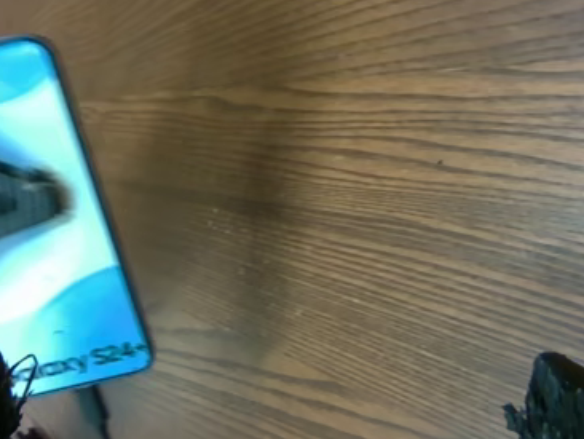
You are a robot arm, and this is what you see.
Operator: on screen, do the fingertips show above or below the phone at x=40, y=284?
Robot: below
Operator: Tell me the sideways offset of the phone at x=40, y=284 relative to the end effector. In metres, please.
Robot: left by 0.103 m
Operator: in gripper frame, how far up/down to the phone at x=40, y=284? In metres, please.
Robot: down by 0.059 m
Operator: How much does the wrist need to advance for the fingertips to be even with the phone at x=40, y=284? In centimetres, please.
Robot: about 11.1 cm
